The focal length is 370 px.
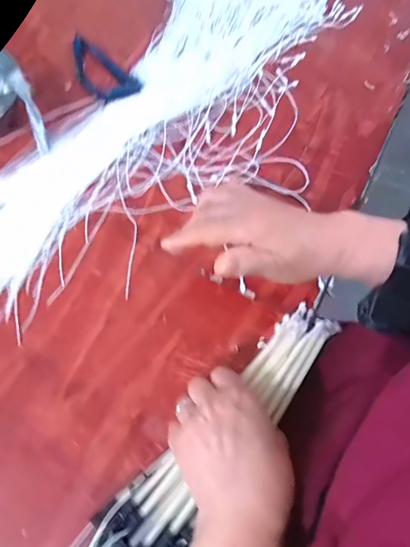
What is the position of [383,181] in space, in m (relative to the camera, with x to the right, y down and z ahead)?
(0.584, -0.302, 1.199)

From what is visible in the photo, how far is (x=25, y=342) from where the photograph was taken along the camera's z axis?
1.243 ft

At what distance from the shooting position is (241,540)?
0.693ft

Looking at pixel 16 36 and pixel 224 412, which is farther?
pixel 16 36

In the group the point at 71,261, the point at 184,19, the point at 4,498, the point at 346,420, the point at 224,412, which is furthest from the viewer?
the point at 184,19

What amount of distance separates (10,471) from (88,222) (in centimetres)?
26.3

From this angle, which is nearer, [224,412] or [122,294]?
[224,412]

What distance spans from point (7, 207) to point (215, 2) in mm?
438

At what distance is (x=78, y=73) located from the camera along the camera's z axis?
21.29 inches

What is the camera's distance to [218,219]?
30.4 cm

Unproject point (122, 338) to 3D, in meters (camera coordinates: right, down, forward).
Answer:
(-0.085, 0.067, 0.375)

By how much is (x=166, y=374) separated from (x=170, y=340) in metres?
0.035

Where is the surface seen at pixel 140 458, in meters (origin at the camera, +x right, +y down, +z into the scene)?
(-0.058, 0.167, 0.331)

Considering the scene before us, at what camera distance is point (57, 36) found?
0.581 m

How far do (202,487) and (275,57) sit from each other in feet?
1.802

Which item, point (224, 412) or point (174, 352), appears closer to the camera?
point (224, 412)

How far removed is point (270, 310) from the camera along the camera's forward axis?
381 mm

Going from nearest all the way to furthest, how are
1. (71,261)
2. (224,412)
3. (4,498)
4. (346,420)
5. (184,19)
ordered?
(224,412) → (346,420) → (4,498) → (71,261) → (184,19)

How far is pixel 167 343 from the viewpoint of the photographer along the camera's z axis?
372 millimetres

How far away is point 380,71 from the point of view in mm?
504

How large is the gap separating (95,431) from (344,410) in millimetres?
225

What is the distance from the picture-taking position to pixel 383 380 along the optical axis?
298 mm

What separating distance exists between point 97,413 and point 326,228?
269 mm
